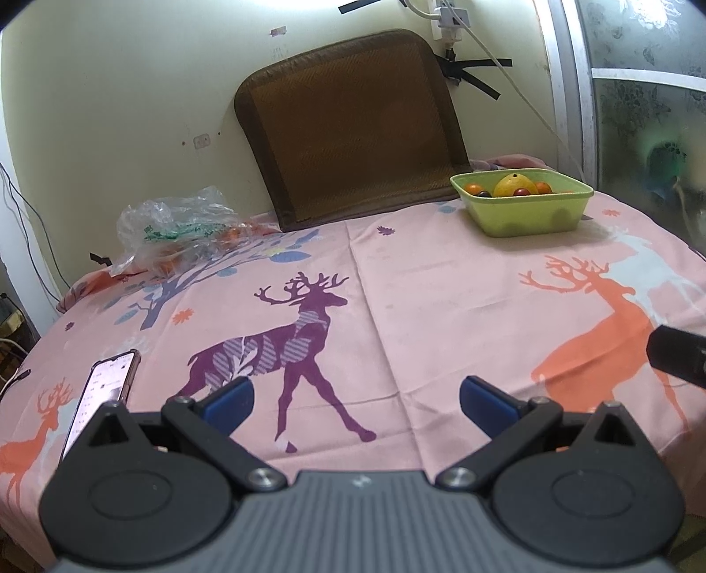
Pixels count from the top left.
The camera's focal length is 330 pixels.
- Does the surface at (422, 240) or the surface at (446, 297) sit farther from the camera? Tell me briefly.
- It's the surface at (422, 240).
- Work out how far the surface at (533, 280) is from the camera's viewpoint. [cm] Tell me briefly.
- Somewhere near 28 cm.
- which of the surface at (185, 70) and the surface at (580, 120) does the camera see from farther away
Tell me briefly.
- My answer is the surface at (580, 120).
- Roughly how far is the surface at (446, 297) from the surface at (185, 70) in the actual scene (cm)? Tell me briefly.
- ~63 cm
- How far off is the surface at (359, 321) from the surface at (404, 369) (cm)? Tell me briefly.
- roughly 7 cm
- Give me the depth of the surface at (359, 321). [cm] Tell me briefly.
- Its depth is about 28 cm.
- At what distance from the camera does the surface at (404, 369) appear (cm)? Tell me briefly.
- The depth is 23 cm.
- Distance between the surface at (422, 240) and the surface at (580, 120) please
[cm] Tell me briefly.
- It comes to 55 cm.
